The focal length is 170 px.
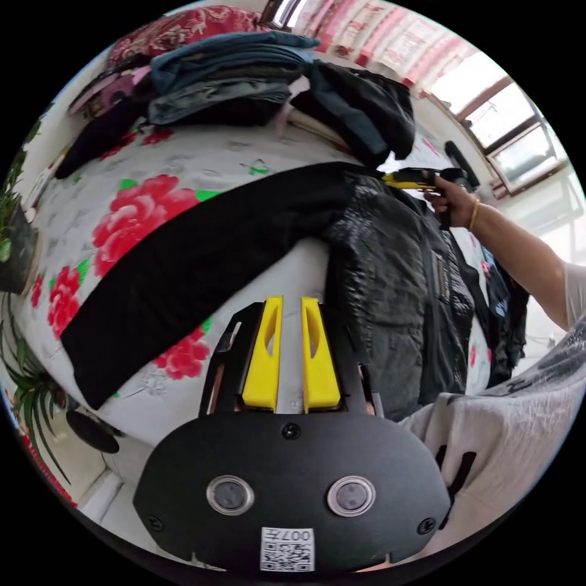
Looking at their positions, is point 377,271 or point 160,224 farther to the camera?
point 377,271

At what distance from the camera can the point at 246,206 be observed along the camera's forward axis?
219 mm

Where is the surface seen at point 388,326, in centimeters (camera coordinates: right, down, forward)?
(14.6, 4.4, 24.3)

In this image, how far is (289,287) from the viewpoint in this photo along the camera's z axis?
22.1 cm

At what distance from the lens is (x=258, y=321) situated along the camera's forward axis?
9.7 centimetres

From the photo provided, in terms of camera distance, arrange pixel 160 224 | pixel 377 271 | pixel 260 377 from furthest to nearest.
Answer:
1. pixel 377 271
2. pixel 160 224
3. pixel 260 377

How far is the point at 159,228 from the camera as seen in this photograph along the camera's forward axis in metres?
0.180

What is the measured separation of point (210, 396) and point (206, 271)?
0.544 feet

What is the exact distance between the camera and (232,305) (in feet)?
0.646

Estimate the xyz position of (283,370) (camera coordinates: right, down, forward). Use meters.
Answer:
(-0.014, 0.089, 0.199)

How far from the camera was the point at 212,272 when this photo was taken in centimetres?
19.2

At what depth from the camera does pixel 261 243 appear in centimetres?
21.5

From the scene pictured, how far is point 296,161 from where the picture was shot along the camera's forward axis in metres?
0.271

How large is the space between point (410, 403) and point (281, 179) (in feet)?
1.458

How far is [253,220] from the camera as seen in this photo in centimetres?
21.7

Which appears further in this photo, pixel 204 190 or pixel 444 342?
pixel 444 342

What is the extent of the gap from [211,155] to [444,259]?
0.577 metres

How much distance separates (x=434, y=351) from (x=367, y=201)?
32.4 cm

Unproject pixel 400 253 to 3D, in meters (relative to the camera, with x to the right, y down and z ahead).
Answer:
(0.189, -0.081, 0.268)

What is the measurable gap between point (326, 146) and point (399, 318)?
0.408 m

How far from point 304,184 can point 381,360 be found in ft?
1.033

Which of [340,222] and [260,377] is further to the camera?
[340,222]

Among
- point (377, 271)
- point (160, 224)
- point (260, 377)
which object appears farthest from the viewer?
point (377, 271)
